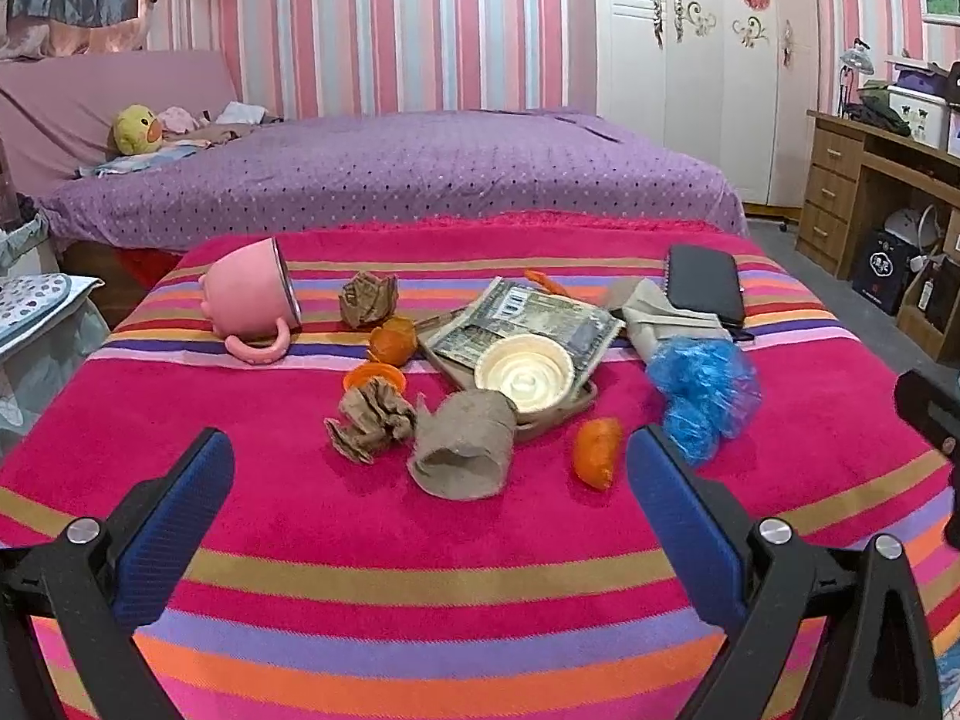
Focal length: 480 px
To close the gap between the pink mug near (x=251, y=294) and the cardboard roll near (x=463, y=452) by moving only the cardboard roll near (x=463, y=452), which way should the arm slide it in the image, right or left?
left

A helper must lay a rope straight from the camera to one object. Which requires the longest rope, the pink mug near (x=251, y=294) or the cardboard roll near (x=463, y=452)?
the pink mug

Starting from the middle of the photo, should the arm slide left or right to avoid the pink mug near (x=251, y=294)?
right

